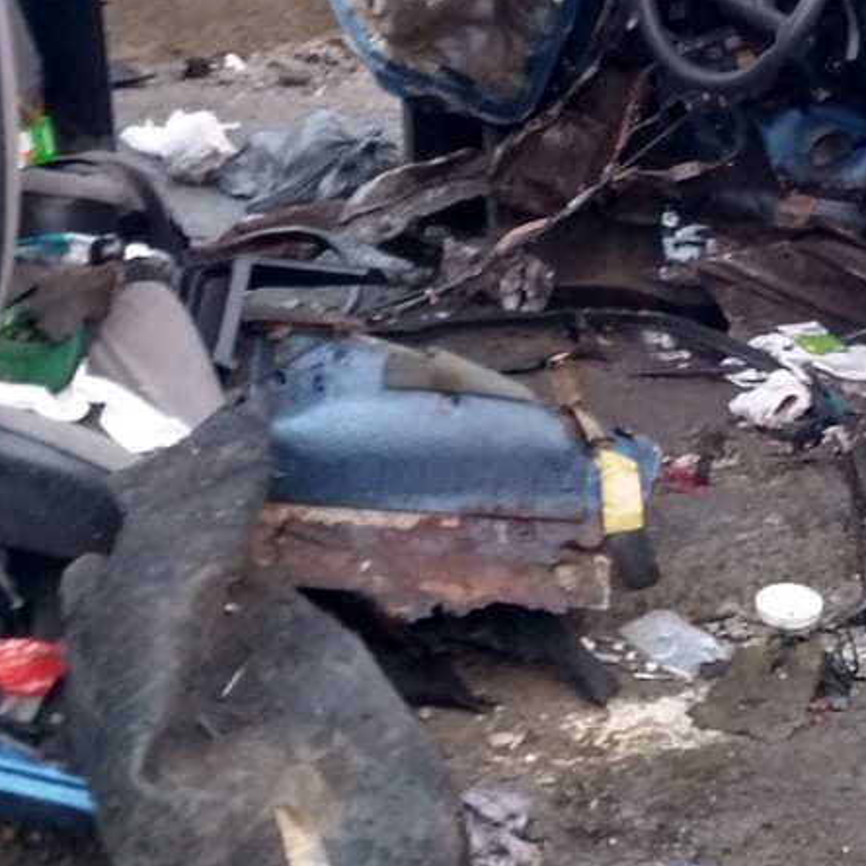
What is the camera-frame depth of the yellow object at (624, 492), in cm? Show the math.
Edges: (613, 447), (621, 535)
True size parallel to the image plane: about 14.1 cm
Apparent size = sqrt((621 - 613)^2 + (535 - 447)^2) = 88 px
Focal length: about 2240 px
Depth = focal length * true size / apparent size = 2240 * 14.1 / 88 = 358.9 cm
